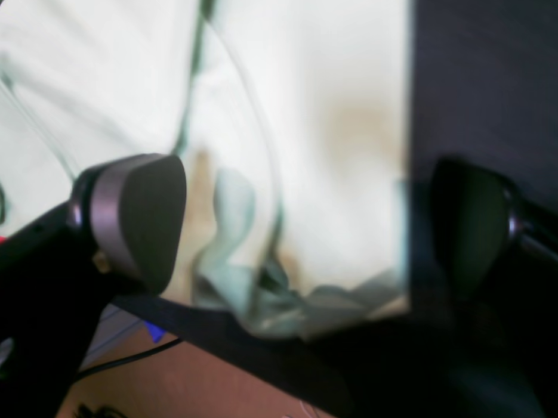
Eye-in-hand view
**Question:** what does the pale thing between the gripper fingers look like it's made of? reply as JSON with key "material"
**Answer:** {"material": "fabric"}

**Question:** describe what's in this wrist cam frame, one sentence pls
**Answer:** Two dark gripper fingers sit on either side of a rumpled pale cloth with teal-green areas, which lies over a dark surface, with a brownish floor and a thin black cable at the lower left.

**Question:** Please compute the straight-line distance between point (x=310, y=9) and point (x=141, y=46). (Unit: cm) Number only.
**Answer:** 7.8

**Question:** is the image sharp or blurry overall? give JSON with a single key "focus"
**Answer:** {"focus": "blurry"}

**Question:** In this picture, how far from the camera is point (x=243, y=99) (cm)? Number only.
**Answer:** 13.2

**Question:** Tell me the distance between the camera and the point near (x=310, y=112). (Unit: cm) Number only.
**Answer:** 12.2

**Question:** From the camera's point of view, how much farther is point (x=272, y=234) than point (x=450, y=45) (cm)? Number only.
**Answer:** 4.9

